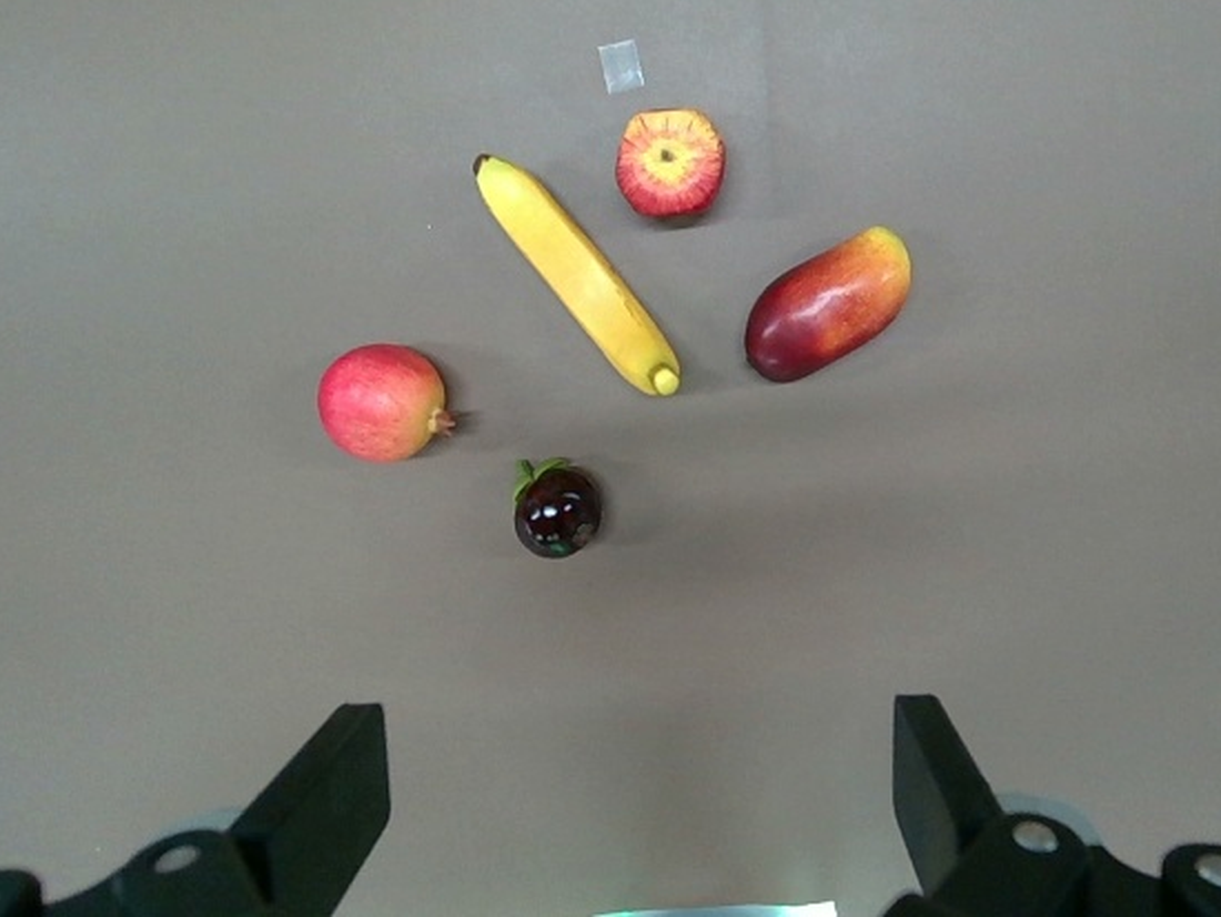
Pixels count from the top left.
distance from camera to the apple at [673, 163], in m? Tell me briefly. The apple at [673, 163] has a depth from the camera of 0.507 meters.
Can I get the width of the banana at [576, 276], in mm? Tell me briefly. The banana at [576, 276] is approximately 40 millimeters in width.
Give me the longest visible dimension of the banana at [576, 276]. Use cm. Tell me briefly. Taking its longest dimension, the banana at [576, 276] measures about 18.9 centimeters.
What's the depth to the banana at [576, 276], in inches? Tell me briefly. The depth of the banana at [576, 276] is 21.6 inches.
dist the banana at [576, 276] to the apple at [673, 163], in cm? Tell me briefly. Going straight from the banana at [576, 276] to the apple at [673, 163] covers 9.7 centimeters.
